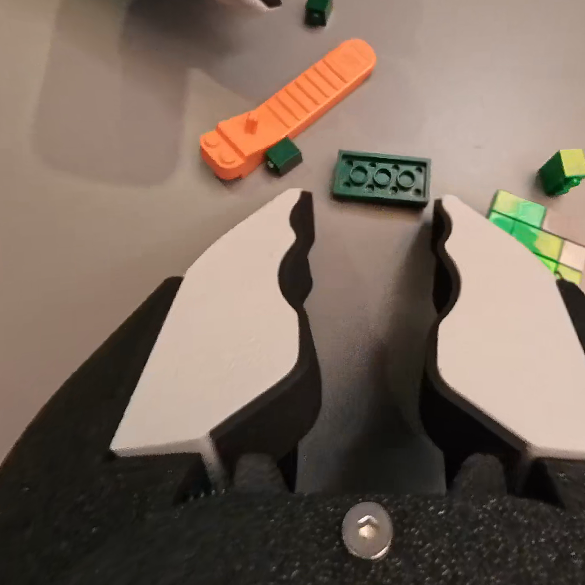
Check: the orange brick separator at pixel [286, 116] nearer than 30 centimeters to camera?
yes
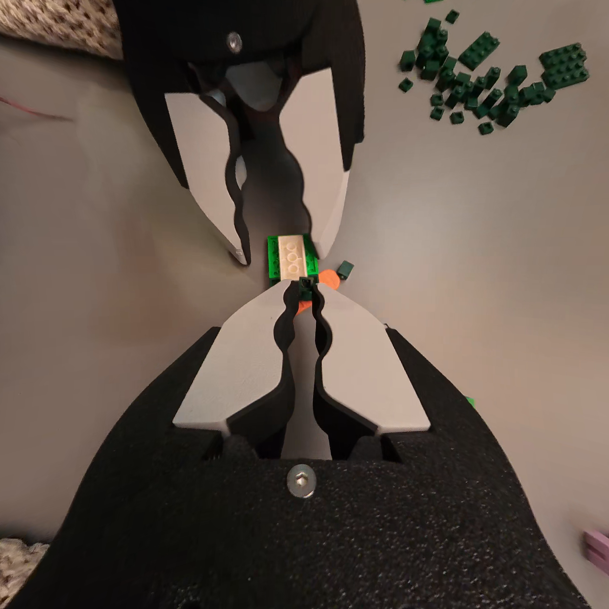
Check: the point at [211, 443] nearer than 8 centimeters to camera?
yes
